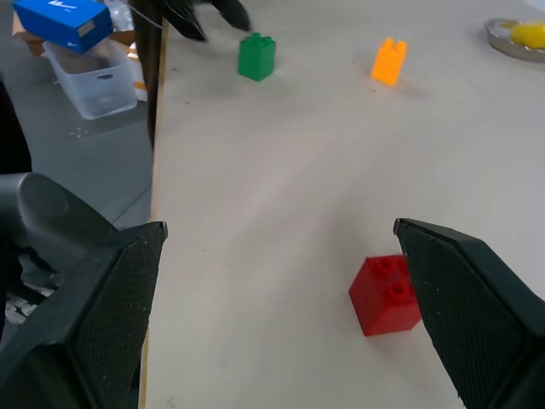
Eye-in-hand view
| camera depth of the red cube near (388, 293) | 17 centimetres. |
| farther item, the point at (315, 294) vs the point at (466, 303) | The point at (315, 294). |
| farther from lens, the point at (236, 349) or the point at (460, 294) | The point at (236, 349). |
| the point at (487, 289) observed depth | 6 centimetres. |
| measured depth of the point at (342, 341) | 19 centimetres. |
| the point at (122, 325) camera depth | 7 centimetres. |
